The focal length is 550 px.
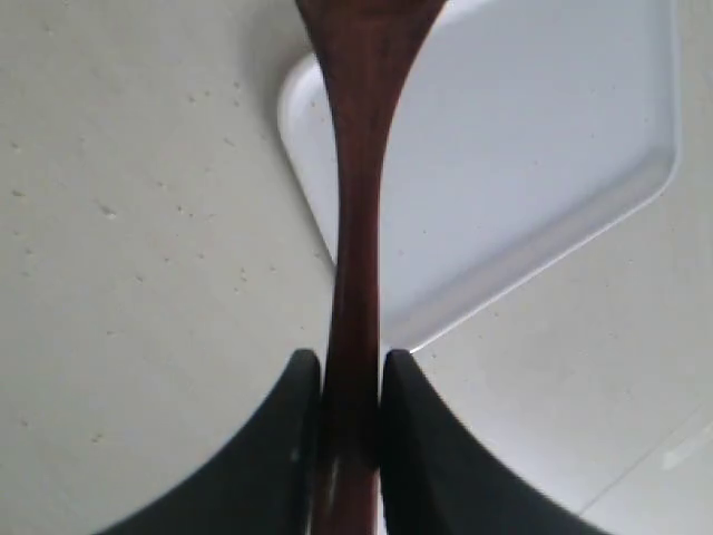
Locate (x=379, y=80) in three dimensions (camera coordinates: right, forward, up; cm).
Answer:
(0.5, 11.0, 3.3)

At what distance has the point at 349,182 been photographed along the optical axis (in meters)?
0.111

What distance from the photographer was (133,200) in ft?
0.830

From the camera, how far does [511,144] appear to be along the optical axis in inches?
13.32

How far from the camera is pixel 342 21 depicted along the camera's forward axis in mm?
109

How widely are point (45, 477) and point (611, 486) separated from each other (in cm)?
50.7

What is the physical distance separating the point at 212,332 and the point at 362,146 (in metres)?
0.210

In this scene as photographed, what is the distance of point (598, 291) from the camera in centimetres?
43.0

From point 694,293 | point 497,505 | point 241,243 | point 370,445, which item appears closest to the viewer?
point 497,505

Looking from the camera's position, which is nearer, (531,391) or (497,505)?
(497,505)

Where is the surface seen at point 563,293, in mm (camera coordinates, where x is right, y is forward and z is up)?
(156, 412, -37)

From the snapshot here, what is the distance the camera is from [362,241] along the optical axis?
0.356 ft

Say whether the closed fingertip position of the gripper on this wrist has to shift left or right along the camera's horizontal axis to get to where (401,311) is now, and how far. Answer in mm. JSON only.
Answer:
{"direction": "right", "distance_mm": 30}

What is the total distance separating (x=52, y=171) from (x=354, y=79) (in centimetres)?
17.9

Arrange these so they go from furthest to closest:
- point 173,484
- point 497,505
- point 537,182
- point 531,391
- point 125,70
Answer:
point 531,391
point 537,182
point 173,484
point 125,70
point 497,505

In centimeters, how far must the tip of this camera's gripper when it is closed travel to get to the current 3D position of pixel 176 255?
17.6

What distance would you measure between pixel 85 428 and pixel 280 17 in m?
0.224

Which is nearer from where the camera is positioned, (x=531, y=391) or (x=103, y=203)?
(x=103, y=203)

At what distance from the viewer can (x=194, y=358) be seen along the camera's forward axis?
294 mm

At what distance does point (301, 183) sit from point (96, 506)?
207mm

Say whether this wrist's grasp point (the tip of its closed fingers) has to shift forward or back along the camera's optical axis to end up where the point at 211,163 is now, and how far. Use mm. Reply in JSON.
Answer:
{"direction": "forward", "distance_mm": 143}

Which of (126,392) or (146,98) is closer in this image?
(146,98)

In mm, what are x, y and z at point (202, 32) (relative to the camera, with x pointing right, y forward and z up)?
(-67, 244, 93)

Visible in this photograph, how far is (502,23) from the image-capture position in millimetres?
308

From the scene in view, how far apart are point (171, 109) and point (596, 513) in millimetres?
553

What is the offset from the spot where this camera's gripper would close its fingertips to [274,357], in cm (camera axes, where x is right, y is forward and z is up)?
(-4.5, 19.7, -3.3)

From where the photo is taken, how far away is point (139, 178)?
0.251m
